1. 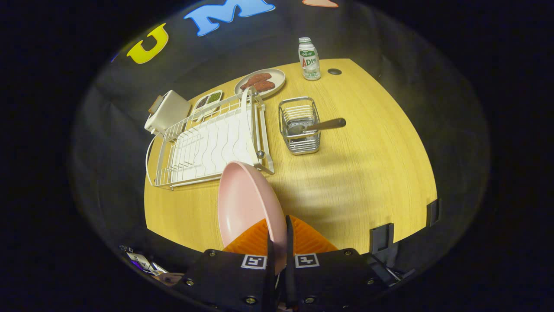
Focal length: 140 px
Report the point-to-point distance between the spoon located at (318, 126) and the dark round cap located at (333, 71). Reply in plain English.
The segment joining the spoon located at (318, 126) and the dark round cap located at (333, 71) has a length of 16.7 in.

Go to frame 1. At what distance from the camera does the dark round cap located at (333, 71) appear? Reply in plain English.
The dark round cap located at (333, 71) is at a depth of 16.3 in.

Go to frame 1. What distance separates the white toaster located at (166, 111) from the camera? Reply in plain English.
The estimated depth of the white toaster located at (166, 111) from the camera is 15.7 in.

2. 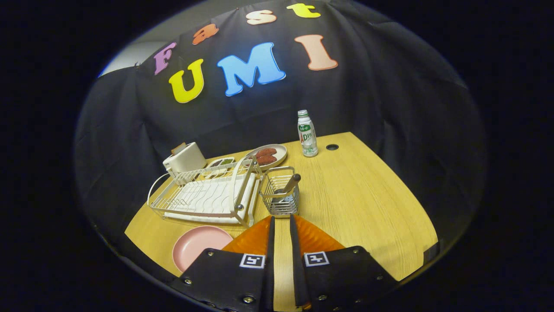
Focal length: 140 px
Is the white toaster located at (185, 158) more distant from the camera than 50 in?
No.

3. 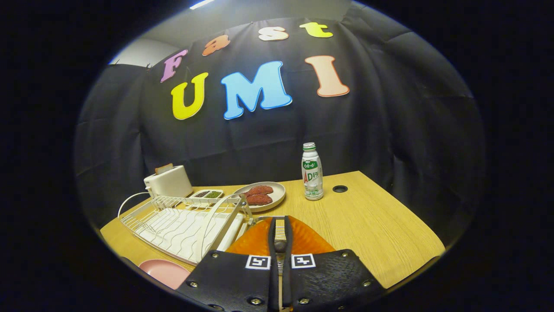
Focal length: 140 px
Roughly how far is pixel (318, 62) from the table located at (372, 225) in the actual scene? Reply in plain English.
As the crow flies, pixel (318, 62) to the table located at (372, 225) is 30.3 in.

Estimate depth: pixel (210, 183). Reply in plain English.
The range from the camera to pixel (210, 183) is 28.3 in.

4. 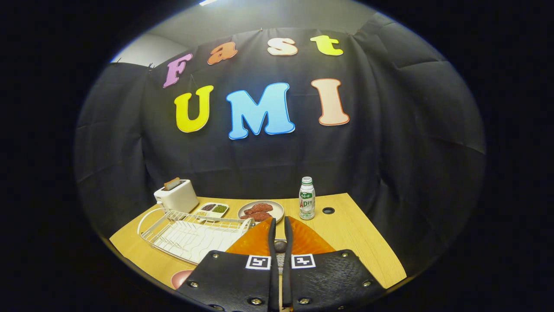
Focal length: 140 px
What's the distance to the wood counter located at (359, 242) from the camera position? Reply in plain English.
The wood counter located at (359, 242) appears at a camera distance of 13.0 in.

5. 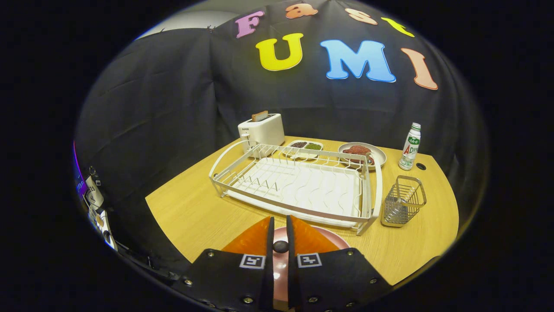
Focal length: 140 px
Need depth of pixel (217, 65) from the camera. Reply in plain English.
From the viewpoint of this photo, pixel (217, 65) is 28.3 in away.

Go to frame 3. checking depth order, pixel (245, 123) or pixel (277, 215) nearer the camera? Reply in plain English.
Pixel (245, 123) and pixel (277, 215) differ in depth, and the closer of them is pixel (277, 215).

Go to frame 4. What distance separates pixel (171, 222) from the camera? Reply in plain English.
The scene depth at pixel (171, 222) is 17.5 in.

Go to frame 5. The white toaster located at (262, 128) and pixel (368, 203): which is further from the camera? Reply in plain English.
Depth comparison of the white toaster located at (262, 128) and pixel (368, 203): the farther is the white toaster located at (262, 128).

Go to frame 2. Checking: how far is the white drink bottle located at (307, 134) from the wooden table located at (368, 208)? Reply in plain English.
A straight line from the white drink bottle located at (307, 134) to the wooden table located at (368, 208) would be 13.8 in long.

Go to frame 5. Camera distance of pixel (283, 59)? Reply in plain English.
Pixel (283, 59) has a depth from the camera of 22.9 in.

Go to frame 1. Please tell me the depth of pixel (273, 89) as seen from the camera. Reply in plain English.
Pixel (273, 89) lies at roughly 15.9 in from the camera.

